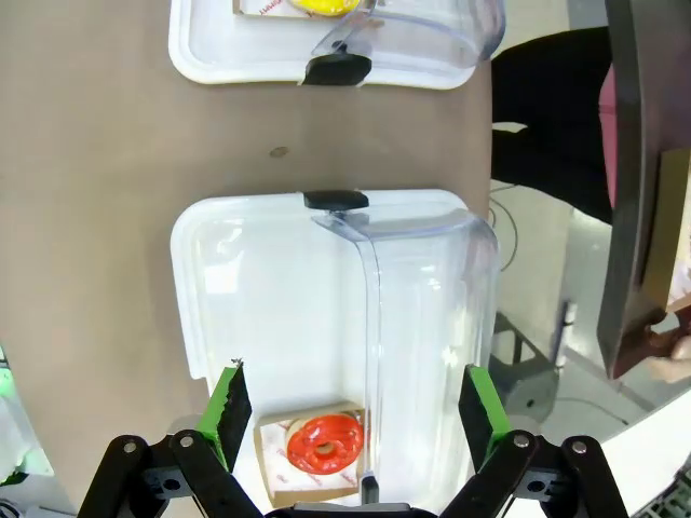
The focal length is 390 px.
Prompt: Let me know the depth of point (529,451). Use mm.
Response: Roughly 83 millimeters

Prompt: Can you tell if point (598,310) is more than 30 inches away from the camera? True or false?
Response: True

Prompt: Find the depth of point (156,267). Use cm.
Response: Roughly 36.0 centimeters

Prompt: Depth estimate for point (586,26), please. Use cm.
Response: Roughly 137.5 centimeters

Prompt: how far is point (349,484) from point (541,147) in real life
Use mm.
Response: Roughly 644 millimeters

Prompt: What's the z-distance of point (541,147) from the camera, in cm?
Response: Roughly 63.6 centimeters

